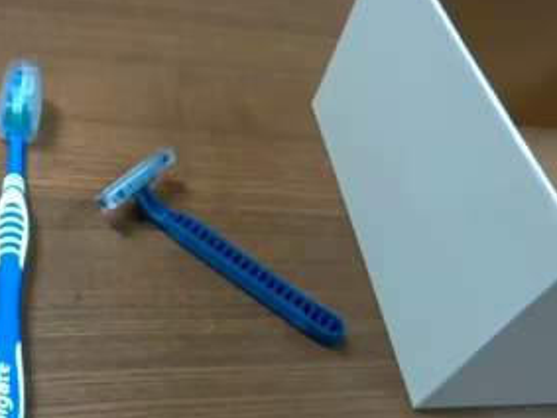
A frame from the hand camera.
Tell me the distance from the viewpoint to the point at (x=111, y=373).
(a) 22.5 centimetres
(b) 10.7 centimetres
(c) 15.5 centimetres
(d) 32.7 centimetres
(a) 22.5 centimetres
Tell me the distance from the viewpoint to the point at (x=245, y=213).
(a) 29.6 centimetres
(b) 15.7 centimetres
(a) 29.6 centimetres
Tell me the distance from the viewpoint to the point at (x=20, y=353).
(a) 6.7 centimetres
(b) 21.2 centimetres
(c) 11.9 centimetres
(b) 21.2 centimetres
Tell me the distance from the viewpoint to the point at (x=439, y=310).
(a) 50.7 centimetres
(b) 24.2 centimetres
(b) 24.2 centimetres
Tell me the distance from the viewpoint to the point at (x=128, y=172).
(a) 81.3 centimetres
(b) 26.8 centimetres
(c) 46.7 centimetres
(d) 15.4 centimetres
(b) 26.8 centimetres
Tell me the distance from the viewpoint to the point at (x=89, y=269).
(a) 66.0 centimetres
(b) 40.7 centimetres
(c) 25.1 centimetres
(c) 25.1 centimetres
